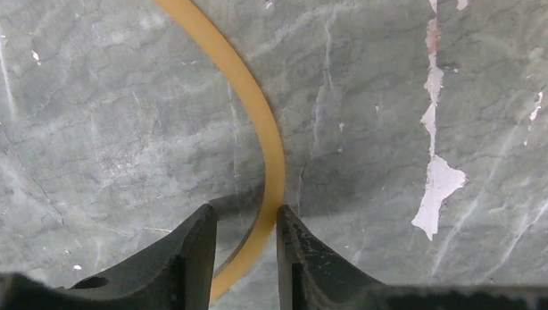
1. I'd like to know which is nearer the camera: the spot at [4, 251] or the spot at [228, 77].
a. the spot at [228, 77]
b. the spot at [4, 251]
a. the spot at [228, 77]
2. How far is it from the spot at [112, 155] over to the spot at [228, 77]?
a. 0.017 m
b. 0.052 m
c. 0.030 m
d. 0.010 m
b. 0.052 m
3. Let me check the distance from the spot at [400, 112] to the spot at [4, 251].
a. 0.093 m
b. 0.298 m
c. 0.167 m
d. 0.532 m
c. 0.167 m
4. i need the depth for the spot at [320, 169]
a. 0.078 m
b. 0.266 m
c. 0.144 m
c. 0.144 m
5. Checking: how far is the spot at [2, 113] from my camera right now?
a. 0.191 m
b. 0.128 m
b. 0.128 m
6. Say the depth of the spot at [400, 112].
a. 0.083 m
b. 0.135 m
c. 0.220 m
b. 0.135 m
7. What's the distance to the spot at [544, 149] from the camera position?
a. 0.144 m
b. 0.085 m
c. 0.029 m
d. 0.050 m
a. 0.144 m
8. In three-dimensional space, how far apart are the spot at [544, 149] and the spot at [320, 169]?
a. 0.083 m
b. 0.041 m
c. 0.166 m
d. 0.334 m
a. 0.083 m
